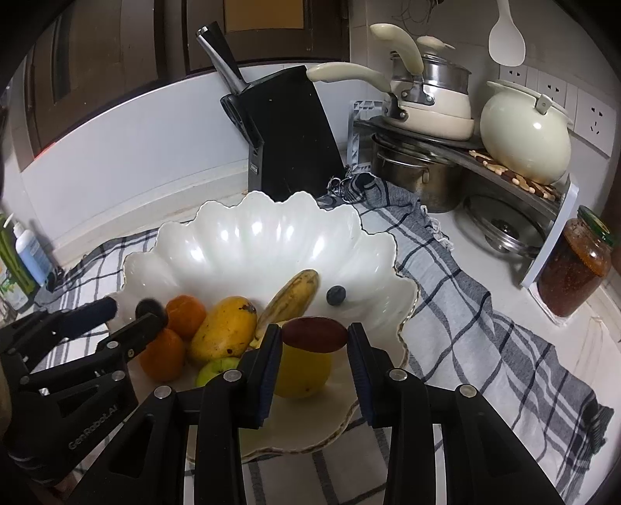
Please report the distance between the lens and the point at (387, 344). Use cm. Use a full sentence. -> From where the picture was taken, the point at (387, 344) is about 16 centimetres away.
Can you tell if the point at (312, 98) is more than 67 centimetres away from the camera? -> no
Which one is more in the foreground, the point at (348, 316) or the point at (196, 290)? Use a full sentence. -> Of the point at (348, 316) and the point at (196, 290), nearest the camera position is the point at (348, 316).
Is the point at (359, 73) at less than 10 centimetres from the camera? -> no
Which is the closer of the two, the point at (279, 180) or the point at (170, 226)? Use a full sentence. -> Comparing the point at (279, 180) with the point at (170, 226), the nearer to the camera is the point at (170, 226).
